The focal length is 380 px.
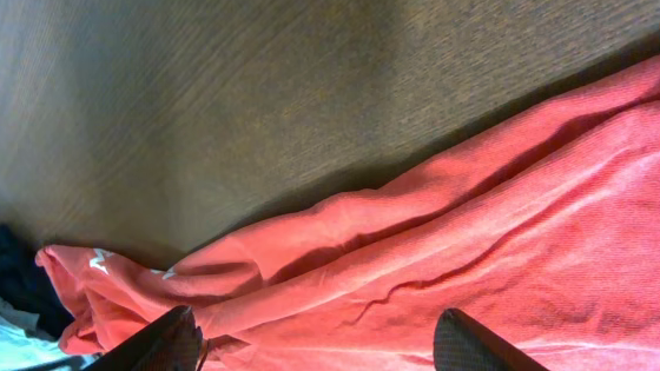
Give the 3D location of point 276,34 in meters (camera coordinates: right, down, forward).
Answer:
(-0.026, -0.072, 0.182)

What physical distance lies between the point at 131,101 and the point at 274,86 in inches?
5.14

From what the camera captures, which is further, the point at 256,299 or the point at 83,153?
the point at 83,153

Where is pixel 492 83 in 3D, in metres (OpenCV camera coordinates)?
(0.060, -0.038, 0.145)

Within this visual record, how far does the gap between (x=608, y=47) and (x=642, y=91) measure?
0.058ft

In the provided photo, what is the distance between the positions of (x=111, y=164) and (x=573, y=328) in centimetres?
33.0

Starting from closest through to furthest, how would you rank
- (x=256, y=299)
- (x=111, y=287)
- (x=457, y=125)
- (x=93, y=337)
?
1. (x=457, y=125)
2. (x=256, y=299)
3. (x=111, y=287)
4. (x=93, y=337)

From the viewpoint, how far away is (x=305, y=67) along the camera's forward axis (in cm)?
18.2

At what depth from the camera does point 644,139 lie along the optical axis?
120mm

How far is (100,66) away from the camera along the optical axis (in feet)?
0.869

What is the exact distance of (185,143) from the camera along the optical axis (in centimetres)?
25.1

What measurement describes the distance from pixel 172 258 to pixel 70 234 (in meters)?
0.195

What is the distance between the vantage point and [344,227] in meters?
0.195

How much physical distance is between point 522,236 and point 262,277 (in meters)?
0.160

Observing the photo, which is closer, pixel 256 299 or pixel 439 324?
pixel 439 324

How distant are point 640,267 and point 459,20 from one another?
0.108m

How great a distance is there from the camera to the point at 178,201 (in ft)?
0.930

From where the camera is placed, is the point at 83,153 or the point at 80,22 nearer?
the point at 80,22

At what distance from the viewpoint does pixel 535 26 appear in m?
0.131

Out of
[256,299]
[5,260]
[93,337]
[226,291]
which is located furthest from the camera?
[5,260]

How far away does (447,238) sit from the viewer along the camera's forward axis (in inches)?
6.35

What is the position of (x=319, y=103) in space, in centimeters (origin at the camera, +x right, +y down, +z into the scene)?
(-0.5, -4.0, 18.6)

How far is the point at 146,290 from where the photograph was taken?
0.322m
